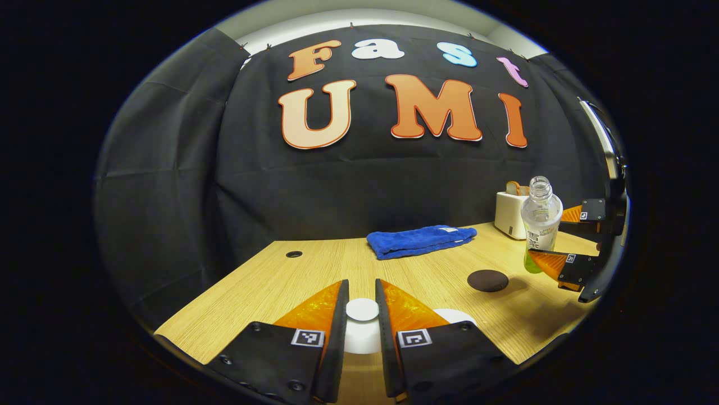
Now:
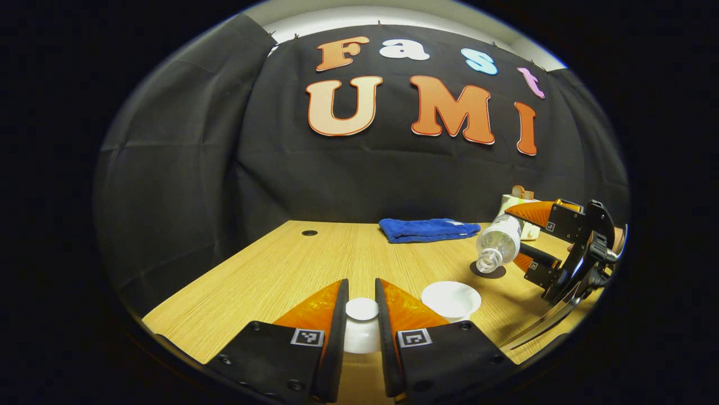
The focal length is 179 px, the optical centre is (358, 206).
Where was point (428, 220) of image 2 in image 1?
[420, 229]
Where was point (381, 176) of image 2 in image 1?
[363, 188]
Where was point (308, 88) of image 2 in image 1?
[280, 99]
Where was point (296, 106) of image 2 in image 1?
[271, 120]
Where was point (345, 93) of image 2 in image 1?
[317, 101]
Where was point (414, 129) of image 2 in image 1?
[394, 132]
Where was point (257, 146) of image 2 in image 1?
[234, 166]
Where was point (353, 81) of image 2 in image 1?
[325, 87]
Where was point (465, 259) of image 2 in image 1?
[461, 270]
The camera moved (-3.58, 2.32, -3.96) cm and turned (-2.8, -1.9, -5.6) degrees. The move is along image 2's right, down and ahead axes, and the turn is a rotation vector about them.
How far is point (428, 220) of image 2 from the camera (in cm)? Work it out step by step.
Same point in image 1: (420, 229)
Lens distortion: small
Without the rotation = (420, 229) rotated by (2.8, 1.9, 5.6) degrees = (424, 227)
Disparity in y = 227 − 220 = 7 px, too small to triangulate
Depth by eye ≈ 60.2 cm
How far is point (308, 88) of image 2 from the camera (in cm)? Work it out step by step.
Same point in image 1: (280, 99)
Lens distortion: too large to triangulate
Depth by eye ≈ 58.3 cm
